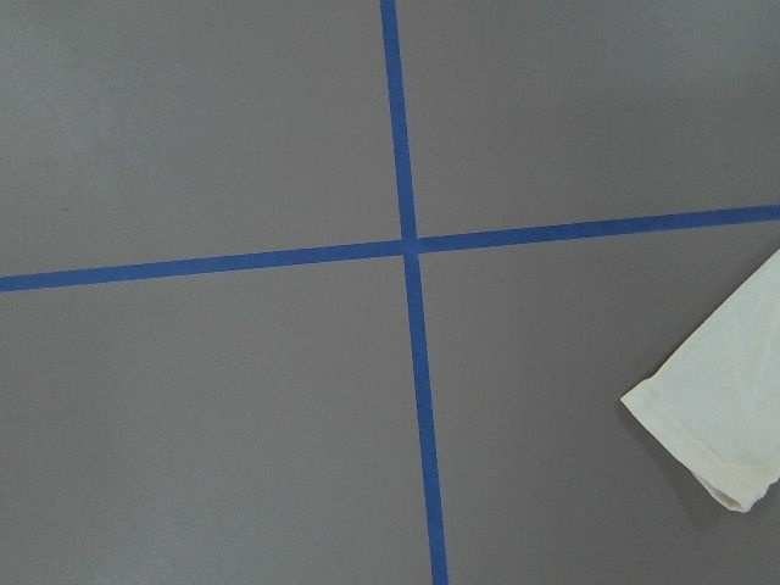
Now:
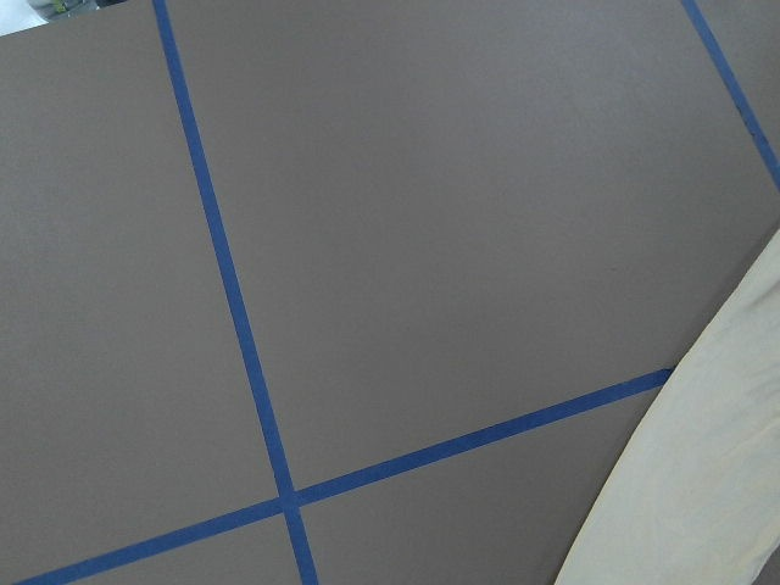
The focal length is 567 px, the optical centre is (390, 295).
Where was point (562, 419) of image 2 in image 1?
[698, 228]
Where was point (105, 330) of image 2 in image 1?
[257, 43]
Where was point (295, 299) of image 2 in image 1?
[452, 50]
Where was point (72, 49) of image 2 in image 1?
out of view
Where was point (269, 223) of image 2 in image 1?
out of view
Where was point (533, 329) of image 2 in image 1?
[693, 133]
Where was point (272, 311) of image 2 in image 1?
[426, 58]
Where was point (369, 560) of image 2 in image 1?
[476, 315]
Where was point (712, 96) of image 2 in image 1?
out of view
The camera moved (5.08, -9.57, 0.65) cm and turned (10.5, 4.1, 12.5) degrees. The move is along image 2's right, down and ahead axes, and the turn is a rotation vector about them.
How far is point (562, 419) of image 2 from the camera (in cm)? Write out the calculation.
In image 1: (698, 228)
Lens distortion: small
With the camera's turn undone = (698, 228) rotated by (-10.5, -4.1, -12.5) degrees = (634, 274)
Parallax in y = 274 - 419 = -145 px
Pixels from centre = 274 - 295 = -21 px
Depth = (focal length * move down - pixels from centre * move ahead) / parallax = (567 * (-9.57) - (-21) * 0.65) / (-145) = (-5426.19 - (-13.65)) / (-145) = -5412.54 / (-145) = 37.3 cm
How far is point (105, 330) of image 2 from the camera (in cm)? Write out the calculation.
In image 1: (257, 43)
Lens distortion: small
With the camera's turn undone = (257, 43) rotated by (-10.5, -4.1, -12.5) degrees = (183, 191)
Parallax in y = 191 - 330 = -139 px
Pixels from centre = 191 - 295 = -104 px
Depth = (focal length * move down - pixels from centre * move ahead) / parallax = (567 * (-9.57) - (-104) * 0.65) / (-139) = (-5426.19 - (-67.6)) / (-139) = -5358.59 / (-139) = 38.6 cm
